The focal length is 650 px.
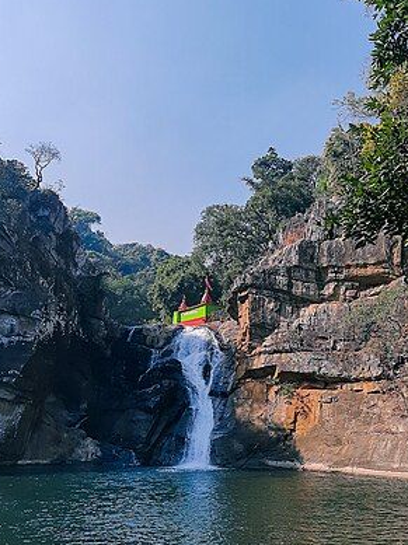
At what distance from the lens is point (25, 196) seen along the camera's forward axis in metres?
50.2

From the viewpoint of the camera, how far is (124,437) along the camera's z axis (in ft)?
147

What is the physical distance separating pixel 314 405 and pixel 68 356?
17.5 metres

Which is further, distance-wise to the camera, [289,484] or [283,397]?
[283,397]

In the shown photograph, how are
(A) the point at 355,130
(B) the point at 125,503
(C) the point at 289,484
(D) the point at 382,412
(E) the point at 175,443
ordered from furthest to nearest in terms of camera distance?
(E) the point at 175,443, (D) the point at 382,412, (C) the point at 289,484, (B) the point at 125,503, (A) the point at 355,130

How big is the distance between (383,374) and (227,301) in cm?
1450

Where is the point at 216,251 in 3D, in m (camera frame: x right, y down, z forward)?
(1.23, -2.03, 64.76)

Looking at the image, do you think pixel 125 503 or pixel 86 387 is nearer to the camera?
pixel 125 503

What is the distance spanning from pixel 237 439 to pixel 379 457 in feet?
30.9

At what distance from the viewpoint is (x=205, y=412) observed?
144 ft

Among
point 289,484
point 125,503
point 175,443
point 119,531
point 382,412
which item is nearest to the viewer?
point 119,531

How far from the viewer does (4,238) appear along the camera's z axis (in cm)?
4439

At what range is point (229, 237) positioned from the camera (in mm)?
61568

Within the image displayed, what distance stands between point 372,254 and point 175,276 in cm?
2572

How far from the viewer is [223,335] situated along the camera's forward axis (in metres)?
47.3

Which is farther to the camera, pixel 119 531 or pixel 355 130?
pixel 119 531

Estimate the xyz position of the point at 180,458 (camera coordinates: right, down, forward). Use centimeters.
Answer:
(-158, 1239, 4250)

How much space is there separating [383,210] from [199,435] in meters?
34.3

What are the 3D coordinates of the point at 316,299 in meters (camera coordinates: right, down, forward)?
(7.60, 1.84, 44.54)

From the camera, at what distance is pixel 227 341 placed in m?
46.5

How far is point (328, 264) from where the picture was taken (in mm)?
44475

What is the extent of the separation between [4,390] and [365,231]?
32922 millimetres

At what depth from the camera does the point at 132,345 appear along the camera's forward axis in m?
48.9
